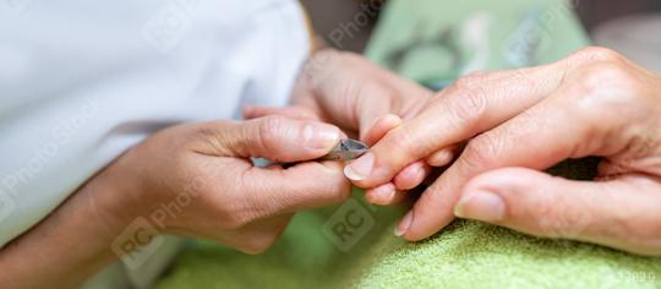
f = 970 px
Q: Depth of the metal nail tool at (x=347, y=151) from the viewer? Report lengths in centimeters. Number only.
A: 42.3
